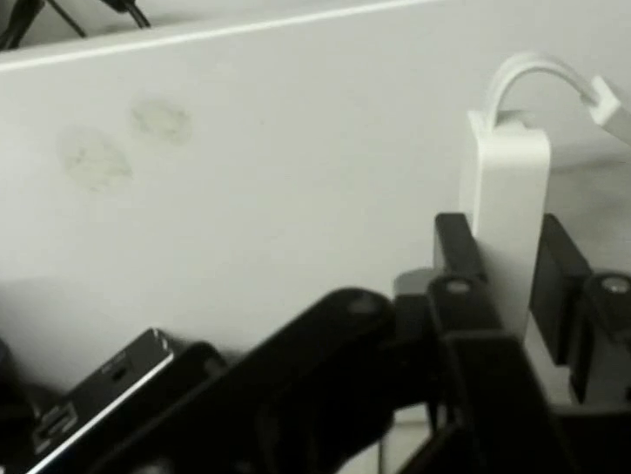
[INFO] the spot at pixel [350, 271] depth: 22.6 centimeters
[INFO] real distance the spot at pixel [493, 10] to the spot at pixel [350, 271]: 9.9 centimeters
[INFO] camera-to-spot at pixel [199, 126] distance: 20.6 centimeters
